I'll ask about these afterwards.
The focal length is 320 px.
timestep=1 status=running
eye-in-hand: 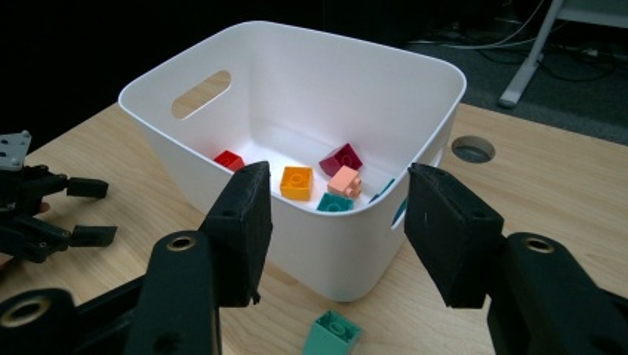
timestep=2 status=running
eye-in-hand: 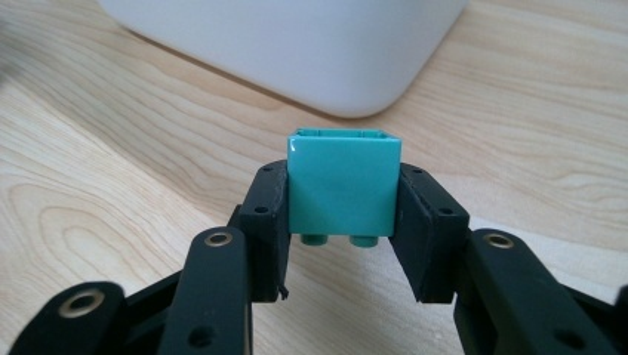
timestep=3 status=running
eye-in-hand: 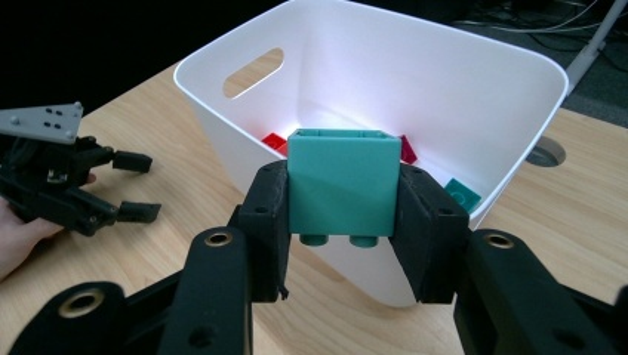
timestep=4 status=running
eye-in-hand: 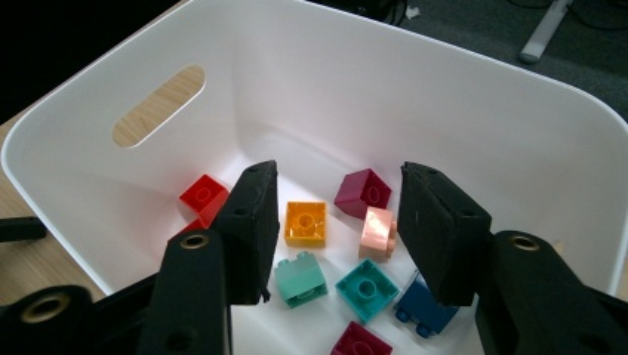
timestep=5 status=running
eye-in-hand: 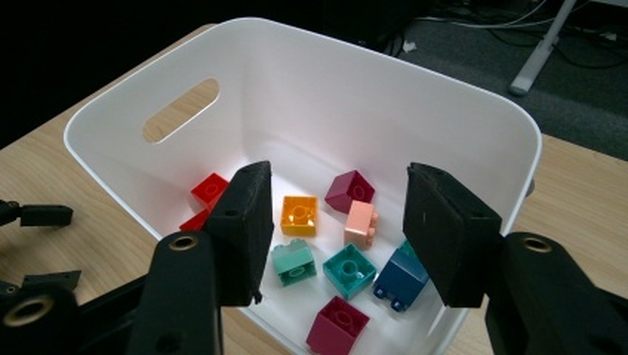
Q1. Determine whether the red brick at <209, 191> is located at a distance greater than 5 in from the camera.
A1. Yes.

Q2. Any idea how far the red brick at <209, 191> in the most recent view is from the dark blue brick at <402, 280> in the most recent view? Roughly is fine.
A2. Around 8 in.

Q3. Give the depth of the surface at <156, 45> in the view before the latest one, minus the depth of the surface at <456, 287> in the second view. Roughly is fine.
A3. 5 in.

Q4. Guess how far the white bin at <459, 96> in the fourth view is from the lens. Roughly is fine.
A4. Around 7 in.

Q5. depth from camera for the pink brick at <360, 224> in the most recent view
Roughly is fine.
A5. Around 11 in.

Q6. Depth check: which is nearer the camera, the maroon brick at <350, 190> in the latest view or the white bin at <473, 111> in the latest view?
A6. The white bin.

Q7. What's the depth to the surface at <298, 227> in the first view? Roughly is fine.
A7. Around 8 in.

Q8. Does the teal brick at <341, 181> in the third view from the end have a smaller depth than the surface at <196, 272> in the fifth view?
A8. No.

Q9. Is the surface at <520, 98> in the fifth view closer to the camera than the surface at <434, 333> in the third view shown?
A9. No.

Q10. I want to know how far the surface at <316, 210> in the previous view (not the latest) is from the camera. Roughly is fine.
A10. Around 10 in.

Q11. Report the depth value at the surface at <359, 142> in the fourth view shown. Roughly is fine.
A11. Around 11 in.

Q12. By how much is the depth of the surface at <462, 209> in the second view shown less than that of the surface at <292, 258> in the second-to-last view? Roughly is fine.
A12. 7 in.

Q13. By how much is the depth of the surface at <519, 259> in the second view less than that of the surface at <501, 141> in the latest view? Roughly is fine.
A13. 5 in.

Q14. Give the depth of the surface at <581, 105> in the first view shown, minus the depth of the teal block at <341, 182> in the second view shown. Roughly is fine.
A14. 51 in.

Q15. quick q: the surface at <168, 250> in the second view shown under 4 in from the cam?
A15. No.

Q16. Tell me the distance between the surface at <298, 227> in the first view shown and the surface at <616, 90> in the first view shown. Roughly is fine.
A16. Around 75 in.

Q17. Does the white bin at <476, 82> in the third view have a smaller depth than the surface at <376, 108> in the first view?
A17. Yes.

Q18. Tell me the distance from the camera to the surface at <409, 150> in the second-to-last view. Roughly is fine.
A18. Around 9 in.

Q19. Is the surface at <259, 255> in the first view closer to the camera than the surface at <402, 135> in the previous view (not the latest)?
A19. Yes.

